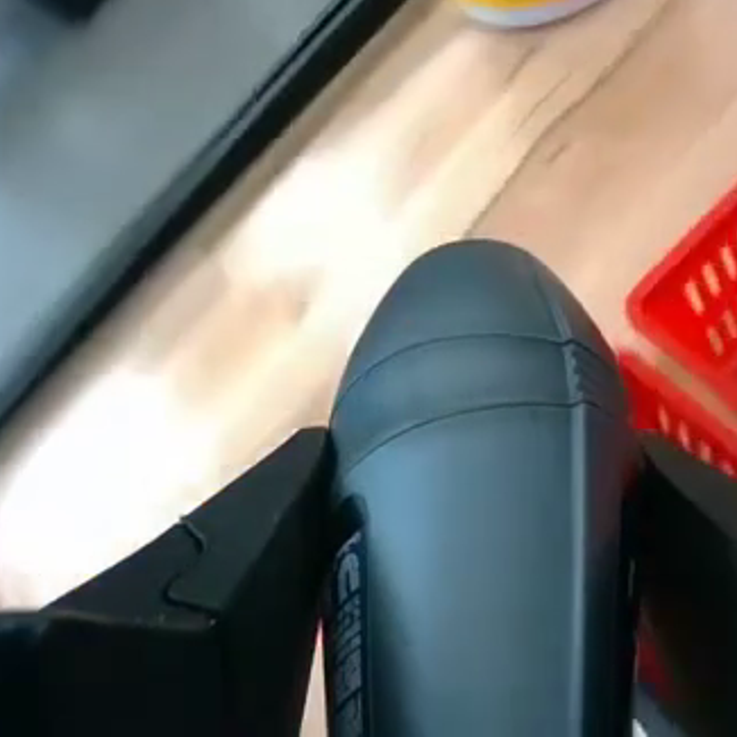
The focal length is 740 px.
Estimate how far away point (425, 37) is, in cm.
36.6
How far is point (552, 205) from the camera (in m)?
0.293
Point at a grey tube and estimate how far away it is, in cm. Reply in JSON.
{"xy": [475, 411], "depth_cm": 8.1}
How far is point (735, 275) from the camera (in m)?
0.216
